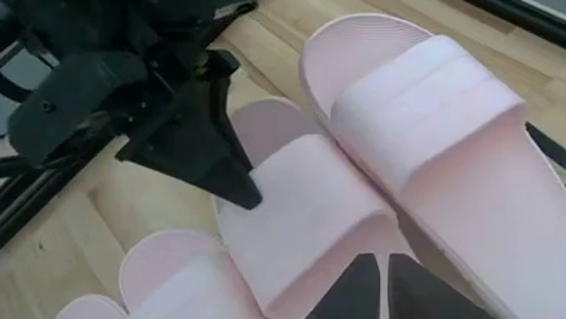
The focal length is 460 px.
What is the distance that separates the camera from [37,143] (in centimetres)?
21.2

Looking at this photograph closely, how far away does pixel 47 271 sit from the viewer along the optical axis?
65.0 centimetres

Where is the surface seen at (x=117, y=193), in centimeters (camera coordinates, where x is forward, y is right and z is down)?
(66.3, -21.9, 4.7)

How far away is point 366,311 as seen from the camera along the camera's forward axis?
73 millimetres

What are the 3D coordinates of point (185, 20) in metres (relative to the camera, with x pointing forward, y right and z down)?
(0.261, -0.050, -0.073)

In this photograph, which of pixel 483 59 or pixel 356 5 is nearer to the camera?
pixel 483 59

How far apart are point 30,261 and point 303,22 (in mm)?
495

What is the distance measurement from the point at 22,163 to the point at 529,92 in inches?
25.00

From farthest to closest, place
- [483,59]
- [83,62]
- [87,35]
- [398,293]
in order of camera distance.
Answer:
[483,59]
[87,35]
[83,62]
[398,293]

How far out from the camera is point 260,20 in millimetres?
712

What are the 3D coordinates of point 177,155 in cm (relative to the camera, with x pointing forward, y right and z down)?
(27.0, -5.7, -0.2)

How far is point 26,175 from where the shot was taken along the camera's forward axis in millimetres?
718

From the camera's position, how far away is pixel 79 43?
25.4cm

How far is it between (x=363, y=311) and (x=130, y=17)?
228mm

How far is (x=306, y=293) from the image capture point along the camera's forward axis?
0.255 m

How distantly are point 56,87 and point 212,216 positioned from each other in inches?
15.05

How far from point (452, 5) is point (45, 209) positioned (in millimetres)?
624

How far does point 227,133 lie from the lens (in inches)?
11.17

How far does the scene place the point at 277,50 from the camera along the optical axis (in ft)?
2.194

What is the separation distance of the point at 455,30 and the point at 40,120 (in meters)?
0.492

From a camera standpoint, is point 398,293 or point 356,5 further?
point 356,5

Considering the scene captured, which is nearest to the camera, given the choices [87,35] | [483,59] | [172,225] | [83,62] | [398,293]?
[398,293]

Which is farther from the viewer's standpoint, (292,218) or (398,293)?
(292,218)
